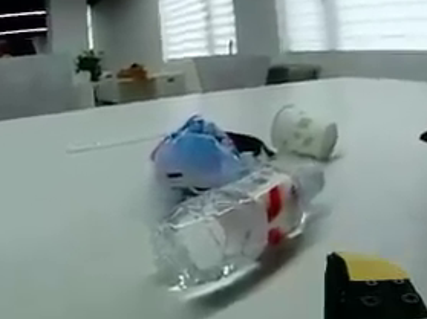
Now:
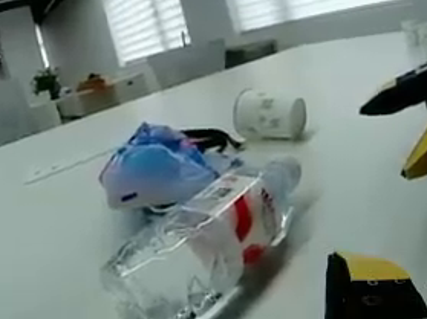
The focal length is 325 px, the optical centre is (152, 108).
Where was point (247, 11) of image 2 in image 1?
[297, 33]
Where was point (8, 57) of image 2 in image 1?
[55, 31]
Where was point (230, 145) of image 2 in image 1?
[264, 152]
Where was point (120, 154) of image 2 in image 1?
[173, 138]
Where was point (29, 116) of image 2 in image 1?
[67, 93]
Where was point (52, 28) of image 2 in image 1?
[103, 12]
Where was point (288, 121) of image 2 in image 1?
[319, 141]
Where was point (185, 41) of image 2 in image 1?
[232, 51]
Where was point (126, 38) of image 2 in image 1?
[174, 36]
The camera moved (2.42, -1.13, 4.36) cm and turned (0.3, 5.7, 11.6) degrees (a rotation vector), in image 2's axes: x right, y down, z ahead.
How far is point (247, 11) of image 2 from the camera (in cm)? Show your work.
Match in image 1: (297, 33)
Lens distortion: too large to triangulate
Depth ≈ 280.4 cm
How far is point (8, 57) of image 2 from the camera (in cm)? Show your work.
Match in image 1: (55, 31)
Lens distortion: too large to triangulate
Depth ≈ 524.2 cm
